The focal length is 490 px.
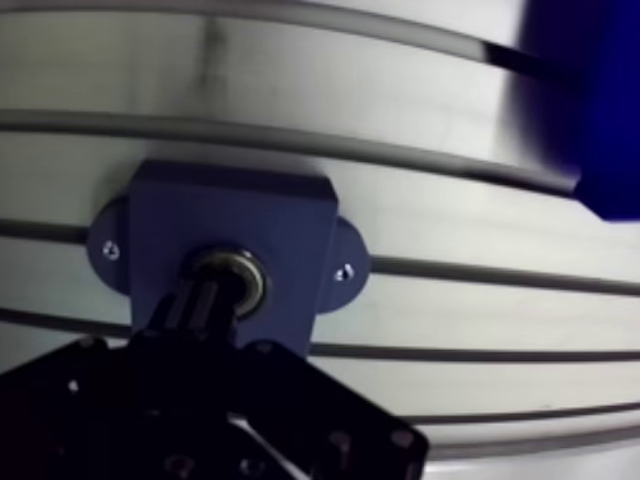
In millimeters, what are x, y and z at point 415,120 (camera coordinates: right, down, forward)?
(38, -47, 188)

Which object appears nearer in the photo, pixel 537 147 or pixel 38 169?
pixel 38 169

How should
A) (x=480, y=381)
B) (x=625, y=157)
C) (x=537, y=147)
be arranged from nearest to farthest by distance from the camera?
(x=625, y=157)
(x=537, y=147)
(x=480, y=381)

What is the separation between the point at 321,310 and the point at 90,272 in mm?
105

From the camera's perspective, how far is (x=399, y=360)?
9.65 inches

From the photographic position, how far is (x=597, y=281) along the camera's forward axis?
0.811 feet

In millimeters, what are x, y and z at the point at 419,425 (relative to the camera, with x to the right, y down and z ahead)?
(61, 110, 273)

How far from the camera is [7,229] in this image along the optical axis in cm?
19.2

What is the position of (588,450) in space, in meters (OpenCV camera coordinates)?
(0.202, 0.153, 0.300)

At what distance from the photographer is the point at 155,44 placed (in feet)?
0.53

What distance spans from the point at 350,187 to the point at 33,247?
0.468 ft

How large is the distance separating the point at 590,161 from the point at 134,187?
0.18m

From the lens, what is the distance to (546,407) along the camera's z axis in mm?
281

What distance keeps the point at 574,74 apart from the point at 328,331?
165 millimetres

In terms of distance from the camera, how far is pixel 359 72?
0.581 ft

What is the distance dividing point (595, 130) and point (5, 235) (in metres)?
0.27

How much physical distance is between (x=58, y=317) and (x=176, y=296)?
106 millimetres

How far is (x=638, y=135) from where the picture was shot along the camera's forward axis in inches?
6.14

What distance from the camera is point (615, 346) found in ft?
0.87

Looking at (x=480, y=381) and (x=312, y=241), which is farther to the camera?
(x=480, y=381)

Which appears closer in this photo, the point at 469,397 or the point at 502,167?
the point at 502,167

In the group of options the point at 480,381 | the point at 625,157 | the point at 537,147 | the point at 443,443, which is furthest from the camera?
the point at 443,443

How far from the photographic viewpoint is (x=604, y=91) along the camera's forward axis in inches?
6.94
